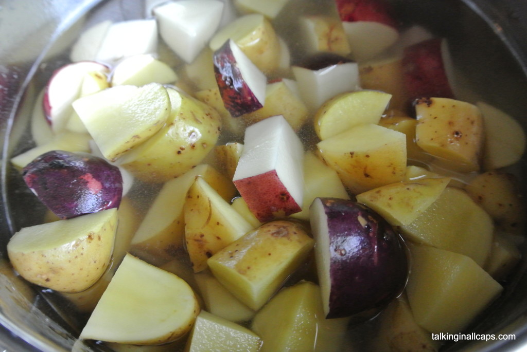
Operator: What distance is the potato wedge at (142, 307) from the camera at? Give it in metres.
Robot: Approx. 0.183 metres
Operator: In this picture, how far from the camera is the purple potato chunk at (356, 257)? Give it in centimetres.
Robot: Approx. 17.2 centimetres
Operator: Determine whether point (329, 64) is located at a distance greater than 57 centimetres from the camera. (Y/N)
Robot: N
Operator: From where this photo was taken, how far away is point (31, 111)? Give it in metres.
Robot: Approx. 0.253 metres
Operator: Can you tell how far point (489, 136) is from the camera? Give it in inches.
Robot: Approx. 8.6 inches
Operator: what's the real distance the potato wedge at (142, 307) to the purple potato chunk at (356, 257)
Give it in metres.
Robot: Approx. 0.084 metres
